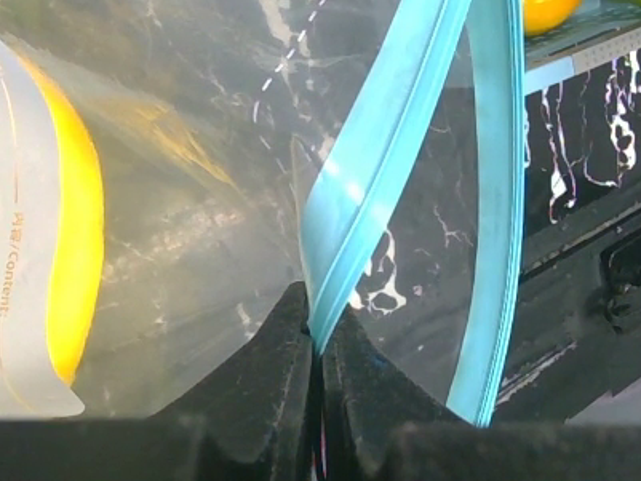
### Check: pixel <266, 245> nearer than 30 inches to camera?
Yes

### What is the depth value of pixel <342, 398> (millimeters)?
86 millimeters

